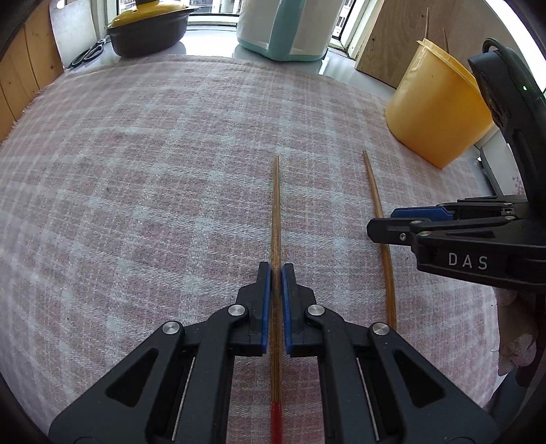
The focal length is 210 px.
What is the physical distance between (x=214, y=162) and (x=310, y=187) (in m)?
0.079

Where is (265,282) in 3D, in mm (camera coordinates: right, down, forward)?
(-4, 32, 98)

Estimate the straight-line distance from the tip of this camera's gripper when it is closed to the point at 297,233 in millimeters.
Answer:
31

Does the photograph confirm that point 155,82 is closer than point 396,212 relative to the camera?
No

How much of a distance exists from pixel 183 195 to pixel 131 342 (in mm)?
106

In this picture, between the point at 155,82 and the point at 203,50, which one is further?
the point at 203,50

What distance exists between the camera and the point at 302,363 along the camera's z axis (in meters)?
0.105

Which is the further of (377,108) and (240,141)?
(377,108)

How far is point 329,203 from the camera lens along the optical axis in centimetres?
16.1

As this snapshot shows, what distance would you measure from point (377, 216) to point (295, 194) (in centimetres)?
7.3

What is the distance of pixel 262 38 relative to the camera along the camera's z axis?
23.4 centimetres

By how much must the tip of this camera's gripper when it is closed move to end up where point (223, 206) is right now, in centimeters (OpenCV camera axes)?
(-3.5, -4.1, 1.1)

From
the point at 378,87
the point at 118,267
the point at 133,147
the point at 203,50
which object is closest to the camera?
the point at 118,267

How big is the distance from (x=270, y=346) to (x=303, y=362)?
0.079ft

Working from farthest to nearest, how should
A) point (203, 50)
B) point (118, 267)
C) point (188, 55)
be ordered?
1. point (203, 50)
2. point (188, 55)
3. point (118, 267)

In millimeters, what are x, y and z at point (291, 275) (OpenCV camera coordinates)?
(9, 31, 106)

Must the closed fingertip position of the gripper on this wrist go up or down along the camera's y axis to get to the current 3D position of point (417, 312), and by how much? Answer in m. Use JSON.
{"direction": "down", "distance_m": 0.047}

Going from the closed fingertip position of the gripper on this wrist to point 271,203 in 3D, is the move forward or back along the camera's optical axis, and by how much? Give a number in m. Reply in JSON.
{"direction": "forward", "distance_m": 0.020}

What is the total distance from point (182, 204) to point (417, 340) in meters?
0.215

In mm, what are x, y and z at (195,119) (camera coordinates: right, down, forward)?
(-74, -90, 173)

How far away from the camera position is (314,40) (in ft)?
0.799

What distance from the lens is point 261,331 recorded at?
0.071 m

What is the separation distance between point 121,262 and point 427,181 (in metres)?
0.319

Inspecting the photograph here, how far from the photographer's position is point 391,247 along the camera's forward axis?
0.155 m

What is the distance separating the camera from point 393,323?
0.124m

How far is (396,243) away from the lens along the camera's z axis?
127 mm

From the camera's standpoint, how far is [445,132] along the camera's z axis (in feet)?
0.591
